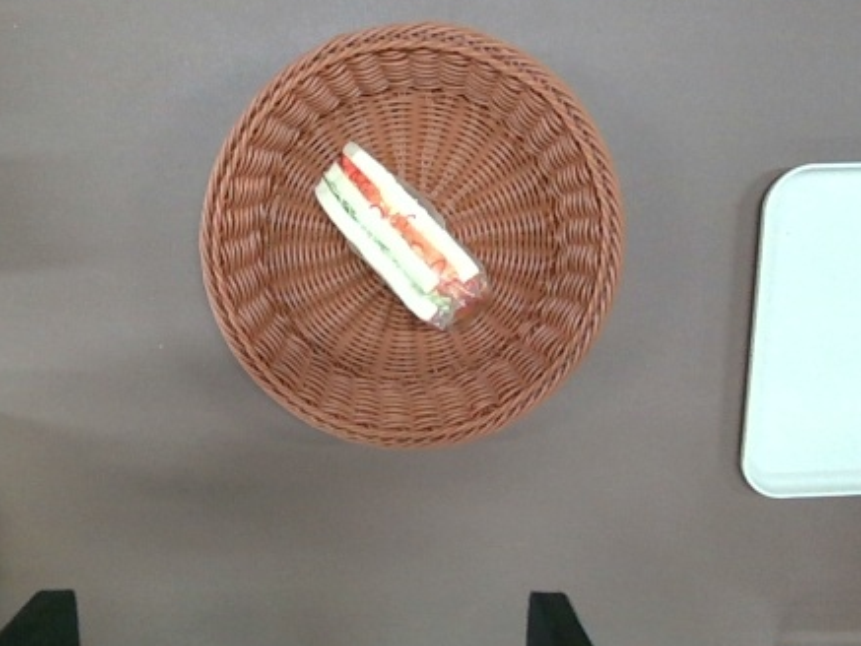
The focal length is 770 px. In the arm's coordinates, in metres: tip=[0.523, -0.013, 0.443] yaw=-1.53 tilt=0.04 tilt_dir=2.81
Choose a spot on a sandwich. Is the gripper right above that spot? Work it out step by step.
Sandwich: pixel (400, 237)
Spot straight below the gripper: (354, 313)
Gap right in the picture ≈ 0.033 m
Gap up in the picture ≈ 0.061 m
Picture right, in the arm's axes = (cos(yaw), sin(yaw)) = (cos(-1.53), sin(-1.53)) = (0.041, -0.999)
Picture up, in the arm's axes = (-sin(yaw), cos(yaw)) = (0.999, 0.041)
Move = gap right × picture right + gap up × picture up = 0.033 × (0.041, -0.999) + 0.061 × (0.999, 0.041) = (0.062, -0.030) m
Goal = tip + move = (0.523, -0.013) + (0.062, -0.030) = (0.585, -0.043) m
Length of the move = √(0.062² + (-0.030)²) = 0.069 m
Lined up (within 0.02 m)? 0.069 ≥ 0.02, so no
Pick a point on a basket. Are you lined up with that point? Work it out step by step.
Basket: pixel (272, 327)
Spot straight below the gripper: (354, 313)
Gap right in the picture ≈ -0.061 m
Gap up in the picture ≈ -0.010 m
Picture right, in the arm's axes = (cos(yaw), sin(yaw)) = (cos(-1.53), sin(-1.53)) = (0.041, -0.999)
Picture up, in the arm's axes = (-sin(yaw), cos(yaw)) = (0.999, 0.041)
Move = gap right × picture right + gap up × picture up = -0.061 × (0.041, -0.999) + (-0.010) × (0.999, 0.041) = (-0.012, 0.061) m
Goal = tip + move = (0.523, -0.013) + (-0.012, 0.061) = (0.511, 0.048) m
Length of the move = √((-0.012)² + 0.061²) = 0.062 m
Lined up (within 0.02 m)? 0.062 ≥ 0.02, so no
